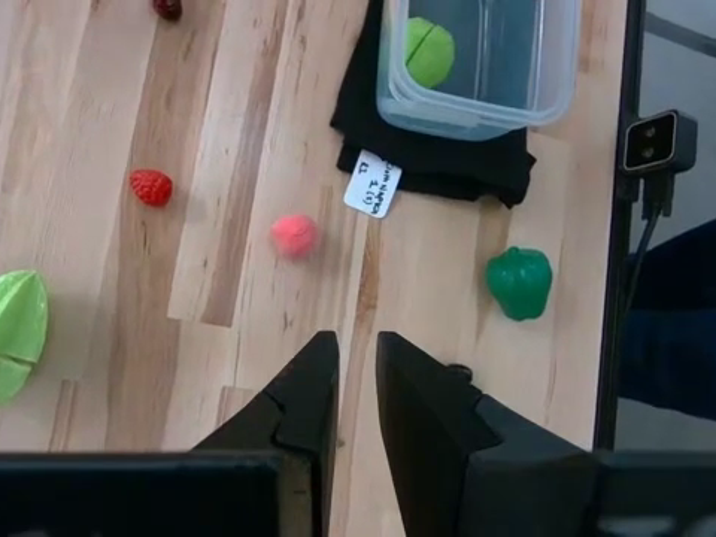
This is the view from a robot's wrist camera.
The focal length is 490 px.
Operator: Looking through the camera, how would the white tag @ (372, 187) have to move, left/right, up/down and forward/back, to end up at the green pepper @ (518, 269)? Use cm.
Robot: 10.7 cm right, 6.3 cm down and 1.2 cm back
Operator: I'm trying to figure out the layout here. Is the red berry @ (149, 181) on the left or the right of the pink ball @ (296, 228) in the photo?
Robot: Left
Operator: Using the red berry @ (149, 181) as the anchor, which vertical direction in the image is the green pepper @ (518, 269)? Answer up or down.
Robot: Down
